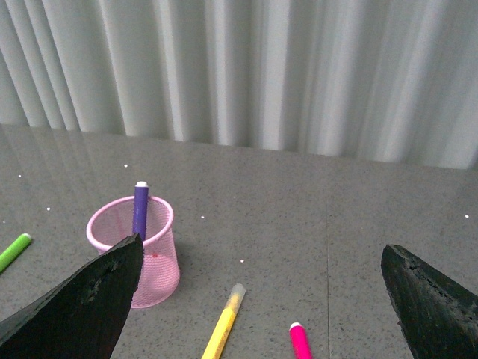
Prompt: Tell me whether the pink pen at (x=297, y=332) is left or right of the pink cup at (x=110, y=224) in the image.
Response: right

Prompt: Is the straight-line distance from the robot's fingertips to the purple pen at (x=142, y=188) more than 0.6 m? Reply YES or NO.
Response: NO

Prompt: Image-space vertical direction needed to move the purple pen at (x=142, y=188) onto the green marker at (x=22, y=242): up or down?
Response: down

